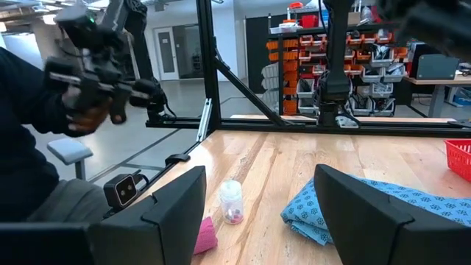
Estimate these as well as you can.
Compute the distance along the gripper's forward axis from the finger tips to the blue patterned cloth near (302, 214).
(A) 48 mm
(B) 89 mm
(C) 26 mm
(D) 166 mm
D
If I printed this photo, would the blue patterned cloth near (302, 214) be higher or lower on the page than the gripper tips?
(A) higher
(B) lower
B
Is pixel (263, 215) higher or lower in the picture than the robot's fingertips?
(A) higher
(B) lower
B
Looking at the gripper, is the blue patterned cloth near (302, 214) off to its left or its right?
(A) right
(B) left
A
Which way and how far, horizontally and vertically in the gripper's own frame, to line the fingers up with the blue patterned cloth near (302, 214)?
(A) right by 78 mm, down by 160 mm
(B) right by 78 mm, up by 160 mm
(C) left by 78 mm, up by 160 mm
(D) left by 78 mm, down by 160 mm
A
